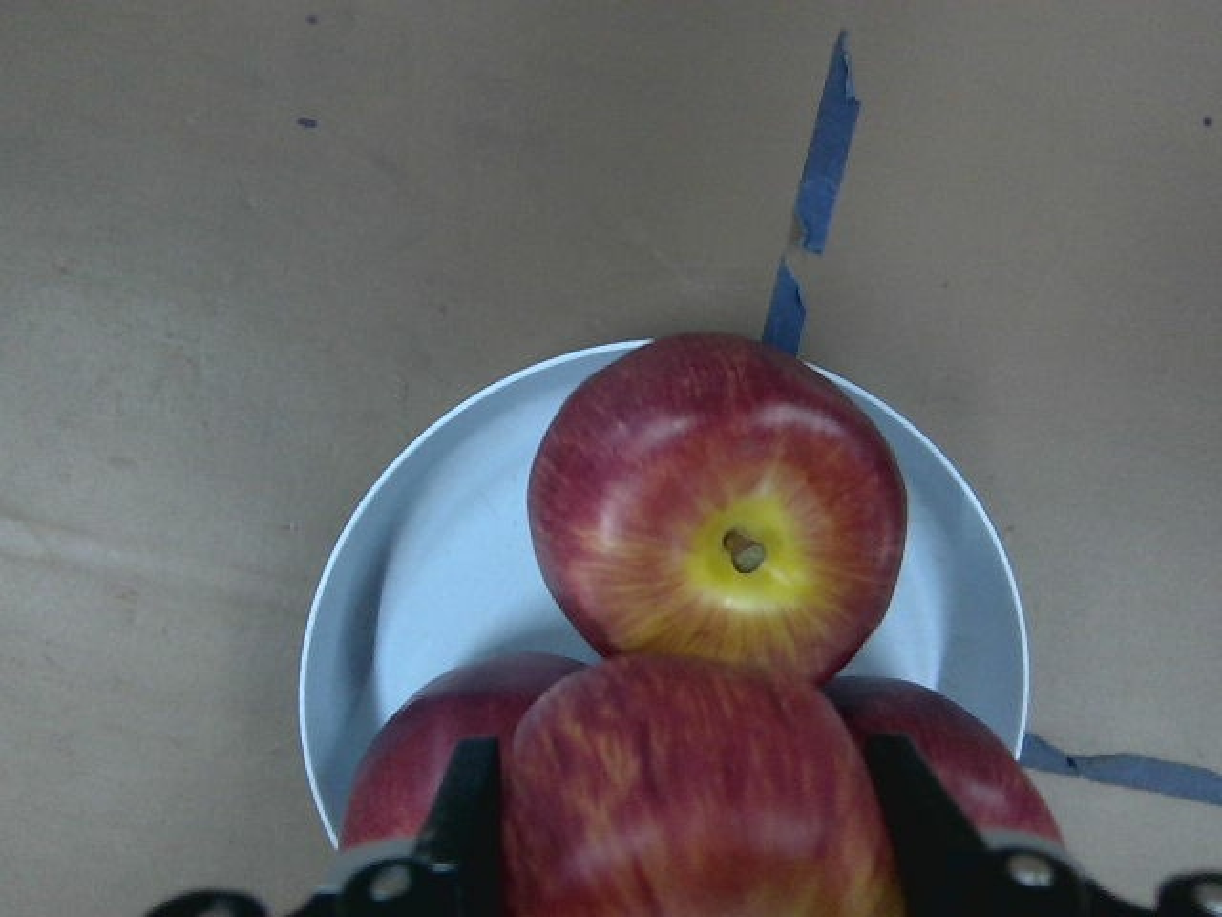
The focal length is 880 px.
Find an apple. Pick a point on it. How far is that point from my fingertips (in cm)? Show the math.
Where the fingertips would meet: pixel (682, 784), depth ≈ 16.0 cm
Apple: pixel (718, 507), depth ≈ 16.1 cm
Forward = object depth - fingertip depth = 16.1 - 16.0 = 0.1 cm
Right of the fingertips ≈ 0.7 cm
Down from the fingertips ≈ -5.0 cm
Total distance = √(forward² + right² + down²) = √(0.1² + 0.7² + (-5.0)²) = 5.0 cm
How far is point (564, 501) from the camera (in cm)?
16.8
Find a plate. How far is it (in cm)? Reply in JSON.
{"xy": [430, 587], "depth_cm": 23.0}
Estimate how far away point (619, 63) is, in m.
0.22
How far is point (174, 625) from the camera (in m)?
0.23
